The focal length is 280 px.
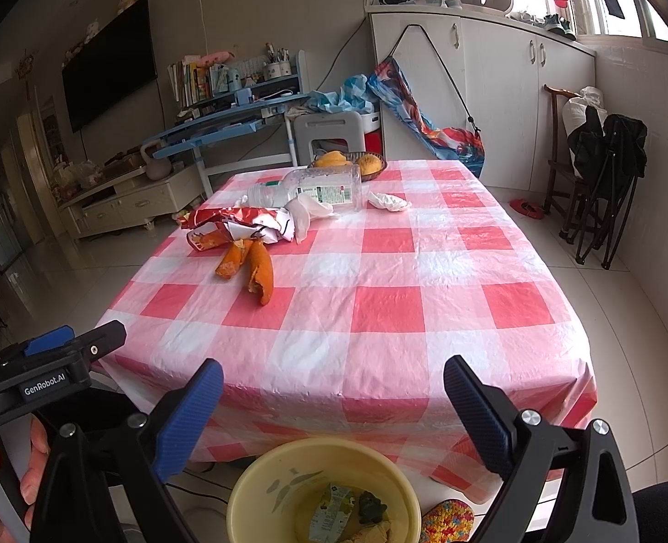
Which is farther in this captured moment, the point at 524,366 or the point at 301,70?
the point at 301,70

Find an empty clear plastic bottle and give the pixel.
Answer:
(315,189)

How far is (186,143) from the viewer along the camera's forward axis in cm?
100.5

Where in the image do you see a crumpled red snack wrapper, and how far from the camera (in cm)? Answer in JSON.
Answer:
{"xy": [237, 224], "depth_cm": 28.4}

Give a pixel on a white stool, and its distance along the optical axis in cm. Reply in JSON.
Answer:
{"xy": [329, 132], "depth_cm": 115.4}

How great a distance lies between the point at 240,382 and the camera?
177mm

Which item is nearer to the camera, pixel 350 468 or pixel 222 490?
pixel 350 468

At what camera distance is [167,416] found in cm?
6.7

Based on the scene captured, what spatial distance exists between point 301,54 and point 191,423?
59.99 inches

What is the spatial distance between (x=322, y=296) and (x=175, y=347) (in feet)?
0.445

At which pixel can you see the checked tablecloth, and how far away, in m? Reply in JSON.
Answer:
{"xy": [379, 306], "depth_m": 0.221}

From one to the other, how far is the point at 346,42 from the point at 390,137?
585mm

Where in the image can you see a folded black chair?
(609, 178)

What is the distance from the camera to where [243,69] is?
1.196 metres

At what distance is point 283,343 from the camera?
0.663ft

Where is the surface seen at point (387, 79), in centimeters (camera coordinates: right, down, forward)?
(22.4, -81.4, 97.8)

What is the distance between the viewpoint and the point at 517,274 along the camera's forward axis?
223 mm

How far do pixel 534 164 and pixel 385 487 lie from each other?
1.469 meters

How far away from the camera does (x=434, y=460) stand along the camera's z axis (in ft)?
0.896

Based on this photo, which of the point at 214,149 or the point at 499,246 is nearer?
the point at 499,246

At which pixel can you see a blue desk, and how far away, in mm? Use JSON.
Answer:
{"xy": [223, 127], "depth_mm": 995}

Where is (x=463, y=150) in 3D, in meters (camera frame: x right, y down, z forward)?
(0.569, -0.538, 1.070)

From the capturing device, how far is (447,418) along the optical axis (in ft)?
0.550
